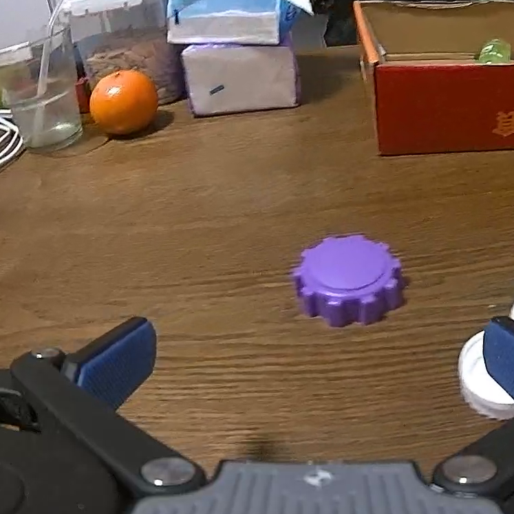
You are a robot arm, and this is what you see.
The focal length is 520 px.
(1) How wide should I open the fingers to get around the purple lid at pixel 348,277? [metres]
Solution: 0.053 m
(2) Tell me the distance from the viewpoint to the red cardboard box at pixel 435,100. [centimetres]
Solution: 35.3 cm
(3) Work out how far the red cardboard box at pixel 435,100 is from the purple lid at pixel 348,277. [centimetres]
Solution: 16.4 cm
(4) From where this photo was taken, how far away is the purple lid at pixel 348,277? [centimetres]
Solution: 24.7 cm
